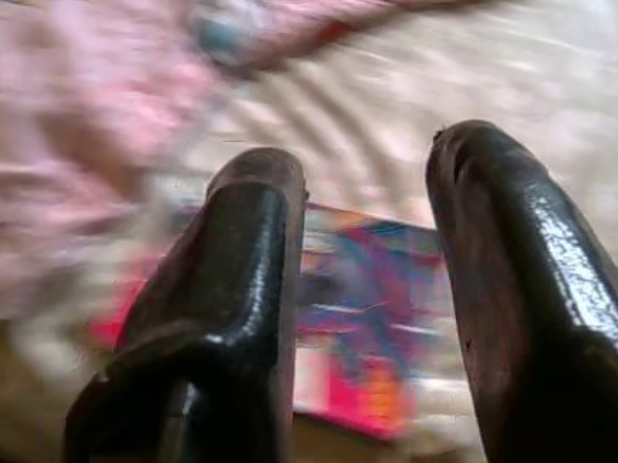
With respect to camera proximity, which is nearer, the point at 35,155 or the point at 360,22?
the point at 35,155

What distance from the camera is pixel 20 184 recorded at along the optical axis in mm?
442

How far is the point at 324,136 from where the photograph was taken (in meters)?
0.51

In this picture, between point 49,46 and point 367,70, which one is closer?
point 49,46

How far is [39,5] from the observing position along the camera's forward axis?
21.18 inches

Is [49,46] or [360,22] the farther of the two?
[360,22]

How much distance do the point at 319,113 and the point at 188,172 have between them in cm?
13.0

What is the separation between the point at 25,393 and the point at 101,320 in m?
0.09

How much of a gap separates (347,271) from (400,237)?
0.05 m

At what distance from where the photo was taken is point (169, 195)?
47.7 cm

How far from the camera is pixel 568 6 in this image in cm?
61.4

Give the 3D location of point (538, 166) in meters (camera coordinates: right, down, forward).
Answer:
(0.031, -0.009, 0.076)

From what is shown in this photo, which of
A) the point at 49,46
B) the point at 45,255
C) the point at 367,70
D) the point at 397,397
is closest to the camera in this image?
the point at 397,397

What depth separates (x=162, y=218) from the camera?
46.5 centimetres

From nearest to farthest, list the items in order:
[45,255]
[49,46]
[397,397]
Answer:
[397,397] → [45,255] → [49,46]

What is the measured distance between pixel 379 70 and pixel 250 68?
124mm

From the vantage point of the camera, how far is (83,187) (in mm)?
460

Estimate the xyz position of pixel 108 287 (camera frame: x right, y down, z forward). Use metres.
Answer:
(-0.147, 0.042, 0.435)

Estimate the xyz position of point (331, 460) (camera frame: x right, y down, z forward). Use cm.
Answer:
(1.4, 14.6, 36.1)

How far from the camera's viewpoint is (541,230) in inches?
2.55

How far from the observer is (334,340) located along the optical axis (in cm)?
38.2

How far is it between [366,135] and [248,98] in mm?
120

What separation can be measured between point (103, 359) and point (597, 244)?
404mm
